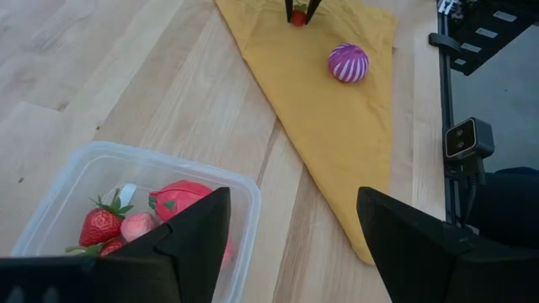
- Gripper needs to line up with the red toy strawberry near <298, 23>. Right or left?
- Right
- In the camera image, which side of the pink wrinkled toy ball near <349, 60> is the gripper on: left or right?
- Left
- So the gripper's too far from the red toy strawberry near <298, 23> — which way should it move in the image, up or down?
- Up
